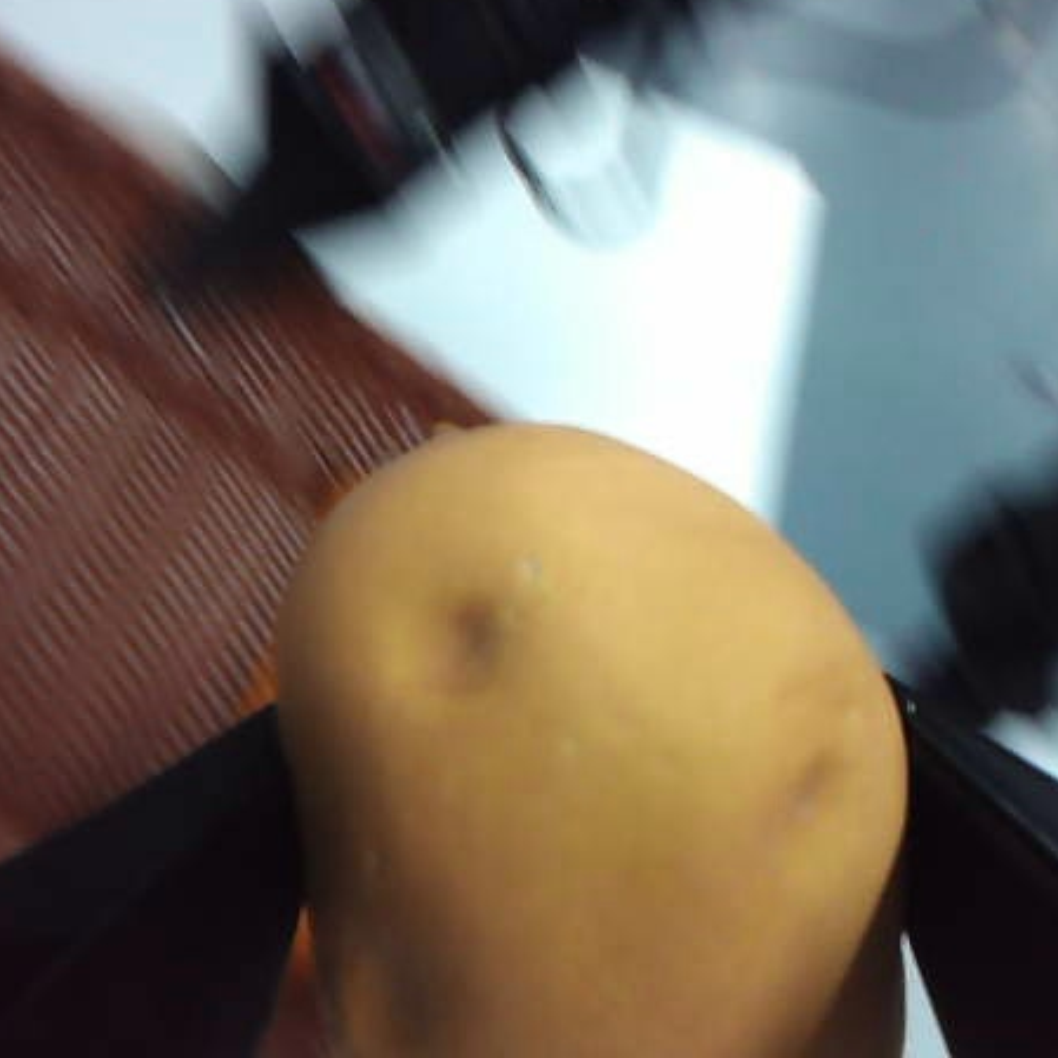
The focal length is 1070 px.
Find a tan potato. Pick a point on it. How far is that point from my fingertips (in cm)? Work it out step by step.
Where the fingertips would meet: at (597, 710), depth: about 13.3 cm
Tan potato: at (592, 729), depth: about 8.5 cm
Ahead = object depth - fingertip depth = 8.5 - 13.3 = -4.8 cm
Right of the fingertips: about 0.0 cm
Down from the fingertips: about -0.8 cm
Total distance = sqrt(ahead^2 + right^2 + down^2) = sqrt((-4.8)^2 + 0.0^2 + (-0.8)^2) = 4.9 cm
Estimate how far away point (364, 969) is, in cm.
9.3
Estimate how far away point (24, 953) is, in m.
0.07
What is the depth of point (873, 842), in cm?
9.5
